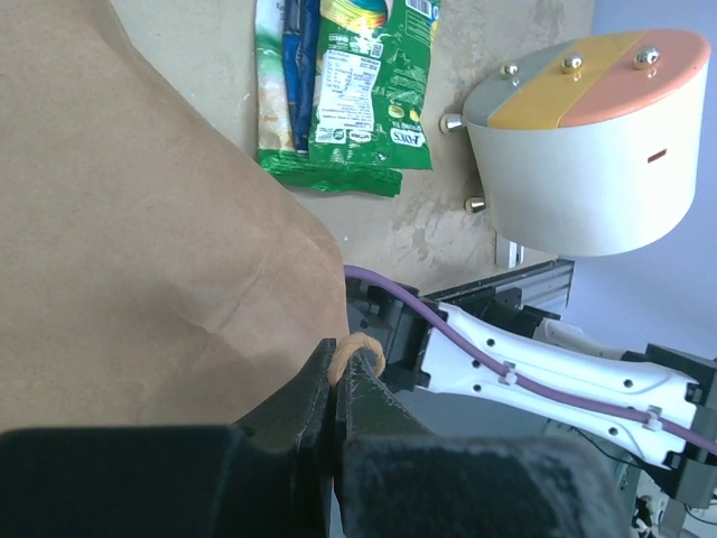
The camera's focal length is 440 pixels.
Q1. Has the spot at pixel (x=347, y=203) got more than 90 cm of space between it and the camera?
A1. No

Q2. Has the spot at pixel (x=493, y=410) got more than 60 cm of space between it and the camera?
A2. Yes

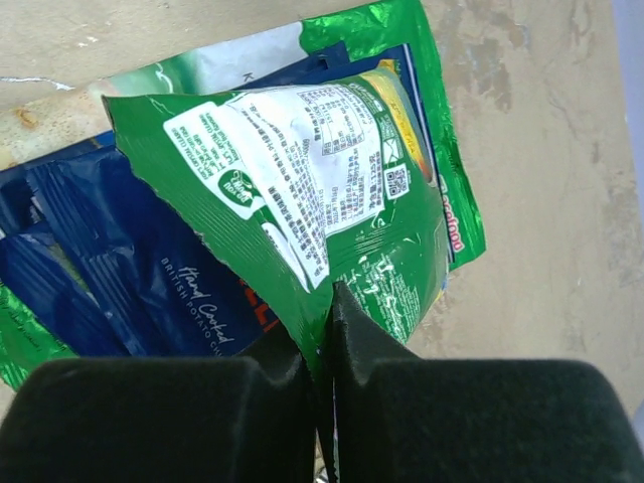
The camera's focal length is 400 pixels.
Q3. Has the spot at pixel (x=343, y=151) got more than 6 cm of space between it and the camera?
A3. Yes

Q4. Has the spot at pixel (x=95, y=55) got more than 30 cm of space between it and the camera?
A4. No

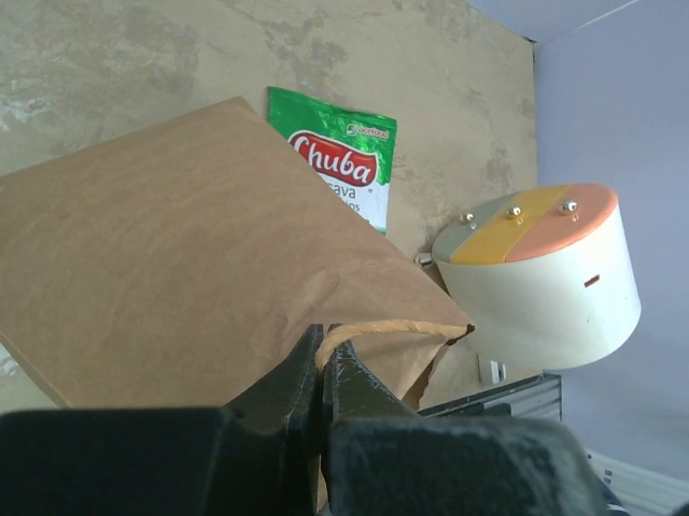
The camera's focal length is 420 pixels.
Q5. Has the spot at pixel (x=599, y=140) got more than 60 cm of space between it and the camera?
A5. Yes

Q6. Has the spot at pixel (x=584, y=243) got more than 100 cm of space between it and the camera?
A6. No

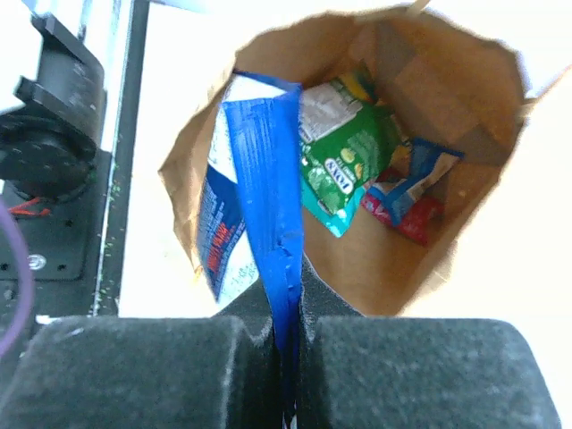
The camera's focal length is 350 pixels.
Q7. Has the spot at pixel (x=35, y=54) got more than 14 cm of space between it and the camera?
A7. Yes

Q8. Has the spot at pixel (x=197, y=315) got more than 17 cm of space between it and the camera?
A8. Yes

